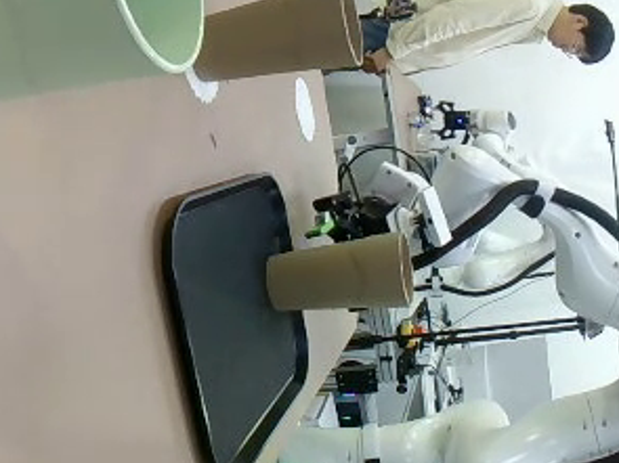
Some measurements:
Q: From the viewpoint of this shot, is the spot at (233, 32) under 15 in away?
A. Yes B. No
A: B
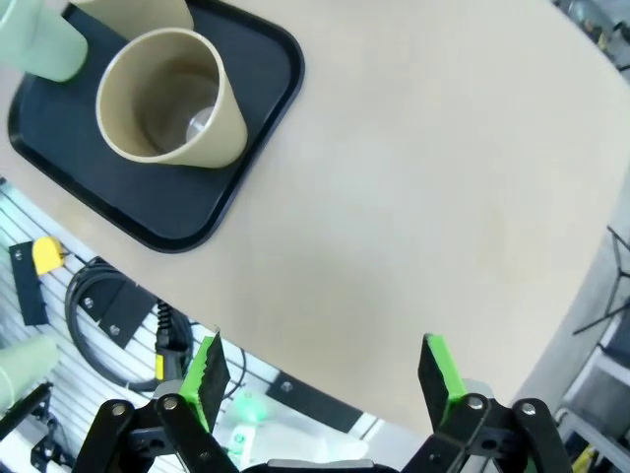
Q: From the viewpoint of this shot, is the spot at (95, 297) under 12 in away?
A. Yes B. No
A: B
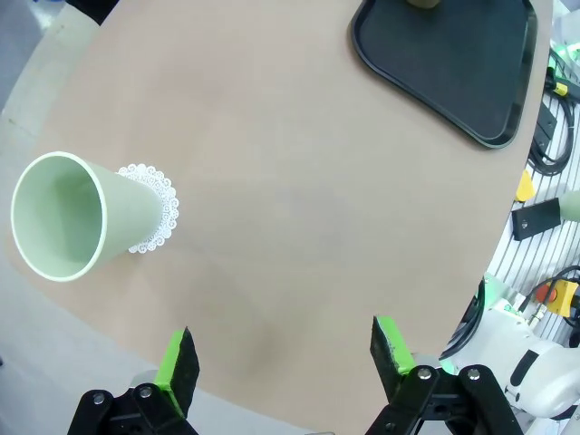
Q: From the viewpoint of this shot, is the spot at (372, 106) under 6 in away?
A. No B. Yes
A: A
